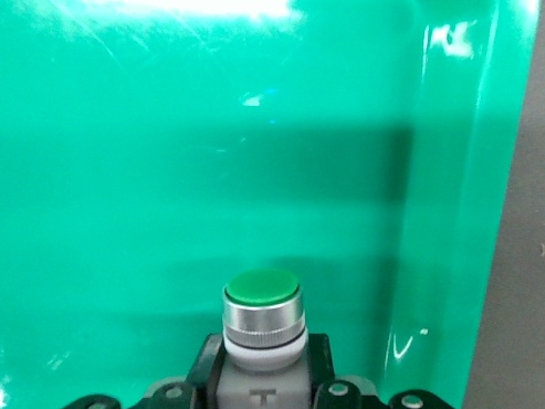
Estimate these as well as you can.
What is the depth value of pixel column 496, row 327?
Approximately 186 millimetres
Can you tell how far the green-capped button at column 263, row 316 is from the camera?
Approximately 133 millimetres
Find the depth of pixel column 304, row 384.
Approximately 132 millimetres
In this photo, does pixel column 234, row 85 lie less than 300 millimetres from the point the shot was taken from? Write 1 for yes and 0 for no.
1
